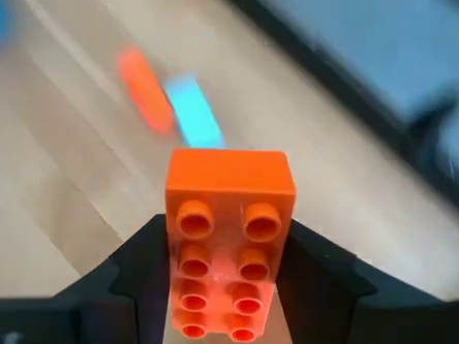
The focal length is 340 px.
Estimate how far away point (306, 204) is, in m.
0.311
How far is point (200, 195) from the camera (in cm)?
7.9
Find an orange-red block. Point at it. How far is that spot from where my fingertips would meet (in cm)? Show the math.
Where the fingertips would meet: at (213, 235), depth ≈ 10.9 cm
Orange-red block: at (231, 191), depth ≈ 7.8 cm
Forward = object depth - fingertip depth = 7.8 - 10.9 = -3.1 cm
Right of the fingertips ≈ 0.1 cm
Down from the fingertips ≈ -1.5 cm
Distance = √(forward² + right² + down²) = √((-3.1)² + 0.1² + (-1.5)²) = 3.4 cm
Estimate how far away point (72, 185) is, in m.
0.311
